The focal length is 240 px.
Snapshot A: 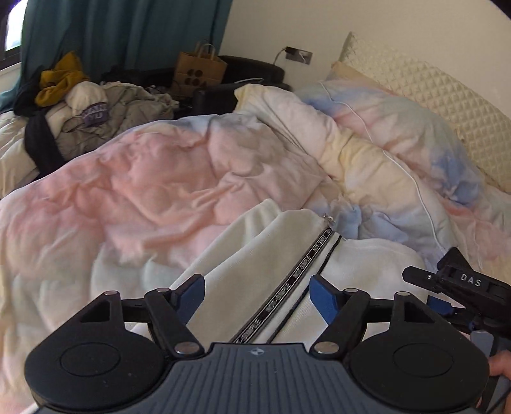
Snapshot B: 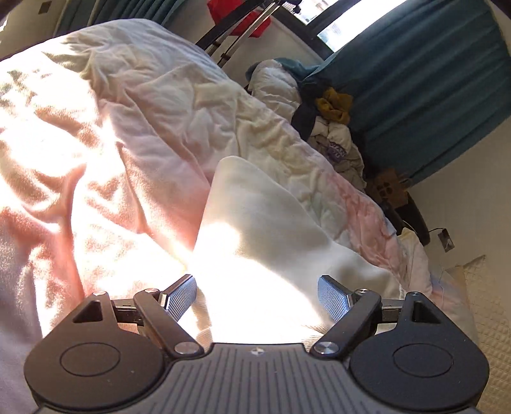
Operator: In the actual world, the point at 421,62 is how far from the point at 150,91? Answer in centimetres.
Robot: 179.0cm
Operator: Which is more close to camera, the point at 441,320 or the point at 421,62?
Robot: the point at 441,320
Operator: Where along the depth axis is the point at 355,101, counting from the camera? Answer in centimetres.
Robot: 141.5cm
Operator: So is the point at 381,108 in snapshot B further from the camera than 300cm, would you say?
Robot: no
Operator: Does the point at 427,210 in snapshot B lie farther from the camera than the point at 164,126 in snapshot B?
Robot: yes
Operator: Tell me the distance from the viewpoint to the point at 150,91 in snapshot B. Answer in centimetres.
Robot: 27.7cm
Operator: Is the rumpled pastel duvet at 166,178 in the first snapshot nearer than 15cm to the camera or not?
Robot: no
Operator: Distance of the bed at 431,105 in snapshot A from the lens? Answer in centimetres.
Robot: 88.5cm
